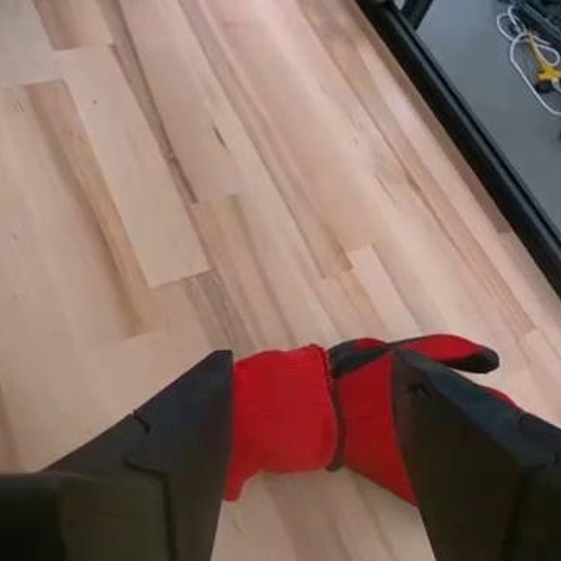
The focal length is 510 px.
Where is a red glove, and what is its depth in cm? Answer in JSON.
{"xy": [292, 438], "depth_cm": 25.1}
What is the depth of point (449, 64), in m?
1.888
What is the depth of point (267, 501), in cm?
27.6
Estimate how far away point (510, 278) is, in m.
0.391
